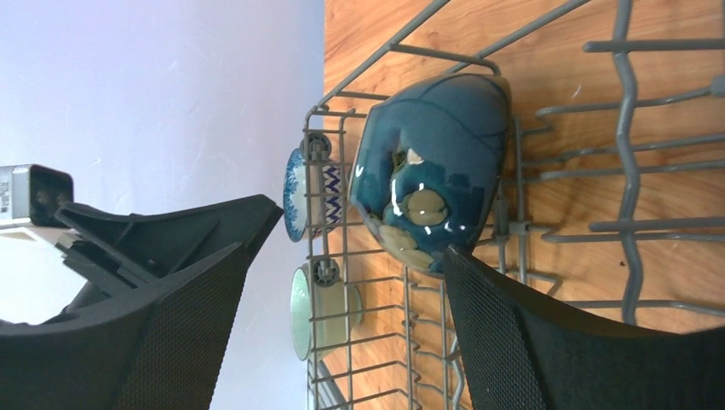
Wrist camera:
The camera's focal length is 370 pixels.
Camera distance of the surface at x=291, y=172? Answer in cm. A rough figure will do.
I'd say 51 cm.
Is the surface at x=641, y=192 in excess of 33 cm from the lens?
no
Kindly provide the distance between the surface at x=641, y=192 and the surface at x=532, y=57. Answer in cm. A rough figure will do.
That's roughly 10 cm.
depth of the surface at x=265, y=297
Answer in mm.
Depth: 657 mm.
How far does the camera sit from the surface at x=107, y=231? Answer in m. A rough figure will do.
0.22 m from the camera.
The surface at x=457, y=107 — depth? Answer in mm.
174 mm or so.
